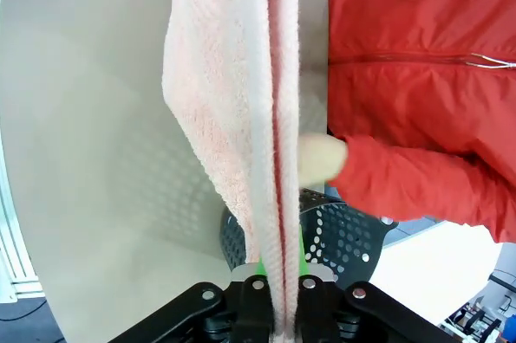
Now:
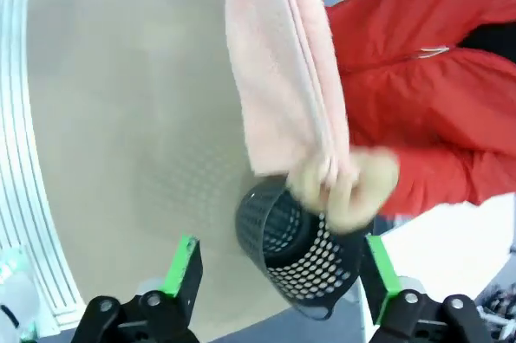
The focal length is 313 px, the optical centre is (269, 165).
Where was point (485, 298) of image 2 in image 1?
hidden
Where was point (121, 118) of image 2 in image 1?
[102, 85]
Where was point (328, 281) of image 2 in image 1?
hidden
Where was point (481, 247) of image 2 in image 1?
[464, 271]
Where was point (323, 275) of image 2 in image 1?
hidden
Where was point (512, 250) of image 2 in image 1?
[490, 278]
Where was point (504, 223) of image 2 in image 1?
[490, 250]
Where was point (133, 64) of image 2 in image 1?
[127, 19]
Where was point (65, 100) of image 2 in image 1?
[38, 55]
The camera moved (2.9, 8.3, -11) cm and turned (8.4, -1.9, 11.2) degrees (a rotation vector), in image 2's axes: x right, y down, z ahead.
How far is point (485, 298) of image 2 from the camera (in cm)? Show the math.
Same point in image 1: hidden, so can't triangulate
Estimated depth ≈ 280.7 cm
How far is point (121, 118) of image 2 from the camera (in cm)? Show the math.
Same point in image 1: (102, 85)
Lens distortion: too large to triangulate
Estimated depth ≈ 55.5 cm
